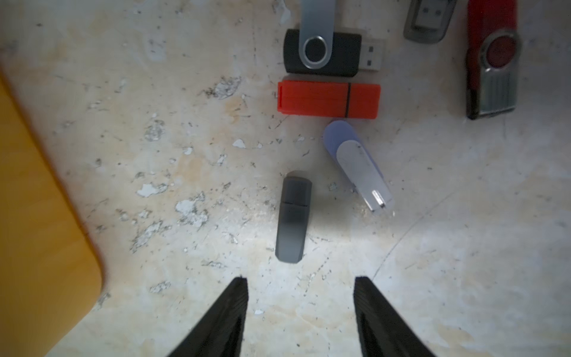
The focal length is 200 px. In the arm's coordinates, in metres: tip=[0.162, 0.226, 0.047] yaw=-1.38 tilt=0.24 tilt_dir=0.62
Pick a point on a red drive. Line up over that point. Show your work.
Red drive: at (494, 41)
Going straight down, the gripper lands at: (304, 245)
Error right in the picture ≈ 0.086 m
Error up in the picture ≈ 0.108 m
Picture right, in the arm's axes = (cos(yaw), sin(yaw)) = (cos(-1.38), sin(-1.38)) = (0.190, -0.982)
Picture up, in the arm's axes = (-sin(yaw), cos(yaw)) = (0.982, 0.190)
Move = error right · picture right + error up · picture up = 0.086 · (0.190, -0.982) + 0.108 · (0.982, 0.190) = (0.122, -0.064) m
Goal = tip + move = (0.162, 0.226) + (0.122, -0.064) = (0.284, 0.162) m
Distance to move = √(0.122² + (-0.064)²) = 0.138 m
Already lined up (within 0.02 m)? 0.138 ≥ 0.02, so no
